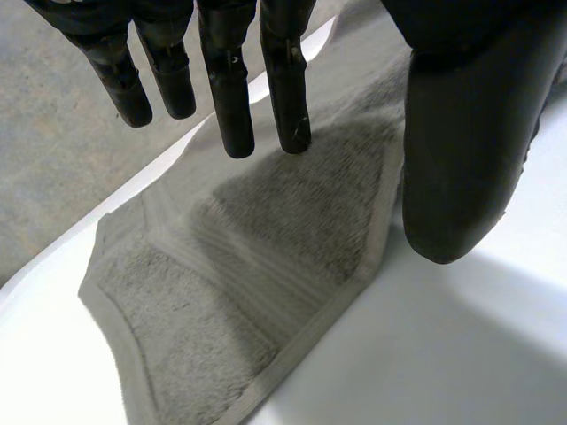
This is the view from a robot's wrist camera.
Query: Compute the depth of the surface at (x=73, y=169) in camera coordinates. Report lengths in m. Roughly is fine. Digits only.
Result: 0.62
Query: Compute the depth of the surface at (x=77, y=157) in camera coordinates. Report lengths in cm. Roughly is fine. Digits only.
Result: 62
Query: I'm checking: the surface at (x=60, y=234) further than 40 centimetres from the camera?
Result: Yes.
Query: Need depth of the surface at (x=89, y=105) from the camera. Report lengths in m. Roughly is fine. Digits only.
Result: 0.60
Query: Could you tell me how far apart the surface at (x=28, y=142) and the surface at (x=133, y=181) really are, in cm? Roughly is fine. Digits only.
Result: 17
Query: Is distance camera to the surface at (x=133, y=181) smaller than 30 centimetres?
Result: No.
